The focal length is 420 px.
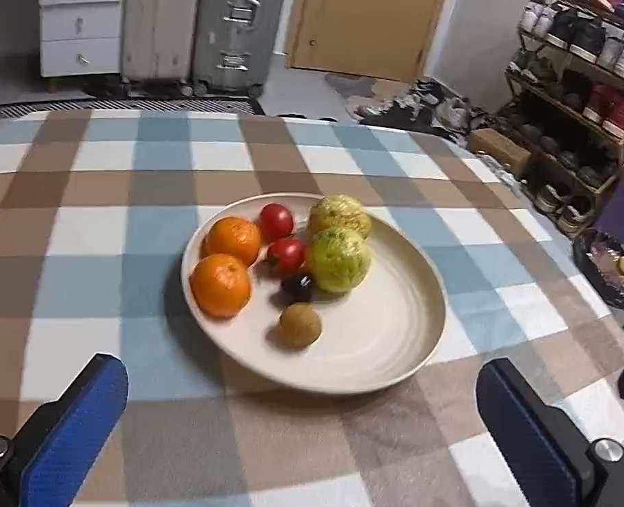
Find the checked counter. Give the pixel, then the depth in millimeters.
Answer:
(52, 246), 299 millimeters

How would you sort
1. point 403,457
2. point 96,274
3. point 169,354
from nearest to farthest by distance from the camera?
point 403,457 < point 169,354 < point 96,274

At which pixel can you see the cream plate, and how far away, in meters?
[400,348], 0.299 meters

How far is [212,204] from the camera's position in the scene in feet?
1.275

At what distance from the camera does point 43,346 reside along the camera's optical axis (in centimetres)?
23.2

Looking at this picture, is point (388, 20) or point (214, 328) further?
point (388, 20)

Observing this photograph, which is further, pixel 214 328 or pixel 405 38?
pixel 405 38

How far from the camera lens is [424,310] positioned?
32.6cm

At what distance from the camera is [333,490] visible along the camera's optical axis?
0.213 m

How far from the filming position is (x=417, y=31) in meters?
2.348

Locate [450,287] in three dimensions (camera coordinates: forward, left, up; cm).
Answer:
(37.2, -12.8, -3.2)

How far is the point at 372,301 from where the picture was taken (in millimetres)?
331

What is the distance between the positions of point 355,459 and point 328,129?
1.501 feet

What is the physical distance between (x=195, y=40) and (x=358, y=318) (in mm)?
1638

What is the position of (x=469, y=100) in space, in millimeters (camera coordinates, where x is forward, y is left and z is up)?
(2078, -863, 829)

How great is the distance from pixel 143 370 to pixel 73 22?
1.651 meters

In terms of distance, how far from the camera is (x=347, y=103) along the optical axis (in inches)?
79.32

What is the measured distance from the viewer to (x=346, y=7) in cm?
211.3

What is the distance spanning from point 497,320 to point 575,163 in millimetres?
1452
